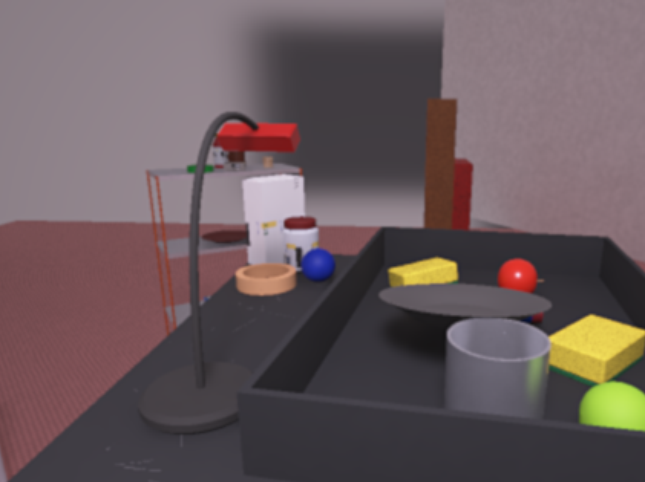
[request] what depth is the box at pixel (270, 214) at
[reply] 93.8 cm.
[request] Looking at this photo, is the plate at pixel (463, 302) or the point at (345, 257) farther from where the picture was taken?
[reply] The point at (345, 257).
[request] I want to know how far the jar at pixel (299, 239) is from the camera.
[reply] 90.2 cm.
